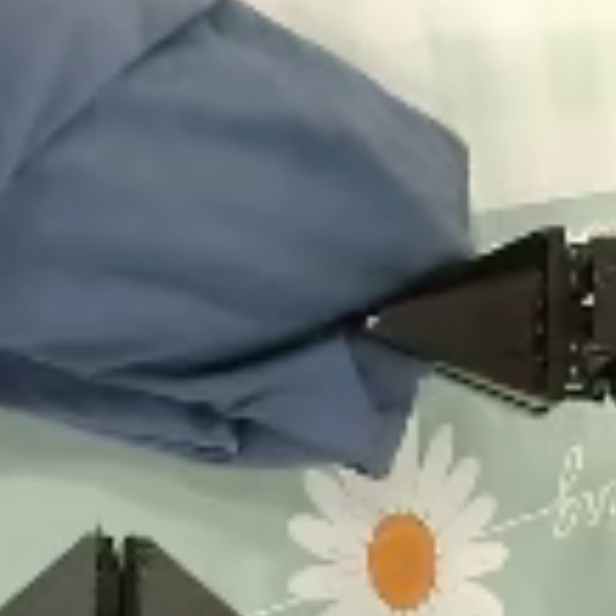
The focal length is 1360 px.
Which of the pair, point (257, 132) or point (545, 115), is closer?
point (257, 132)

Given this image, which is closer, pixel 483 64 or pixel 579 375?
pixel 579 375

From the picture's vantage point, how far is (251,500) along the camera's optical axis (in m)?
0.497

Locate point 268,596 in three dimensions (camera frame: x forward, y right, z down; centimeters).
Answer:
(49.6, -1.4, 10.6)

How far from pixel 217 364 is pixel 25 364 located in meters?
0.068

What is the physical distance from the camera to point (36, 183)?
0.417 meters

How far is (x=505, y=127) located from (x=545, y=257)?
0.196m

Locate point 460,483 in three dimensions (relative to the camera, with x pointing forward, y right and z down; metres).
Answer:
(0.572, 0.063, 0.073)

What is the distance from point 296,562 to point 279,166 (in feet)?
0.488

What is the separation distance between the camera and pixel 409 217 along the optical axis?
1.573 feet

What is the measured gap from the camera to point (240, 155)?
46.2 centimetres

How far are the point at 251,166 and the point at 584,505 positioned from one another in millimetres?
253

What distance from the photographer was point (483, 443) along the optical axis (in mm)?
584

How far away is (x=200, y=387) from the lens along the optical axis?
0.458 metres

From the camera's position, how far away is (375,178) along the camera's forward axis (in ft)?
1.562

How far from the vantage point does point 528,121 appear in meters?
0.635

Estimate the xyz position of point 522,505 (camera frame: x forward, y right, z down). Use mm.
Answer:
(595, 92, 85)

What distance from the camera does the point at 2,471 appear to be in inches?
16.98

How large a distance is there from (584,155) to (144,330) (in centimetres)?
29.3

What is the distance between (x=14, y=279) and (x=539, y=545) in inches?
11.26

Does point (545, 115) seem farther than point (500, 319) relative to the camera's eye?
Yes
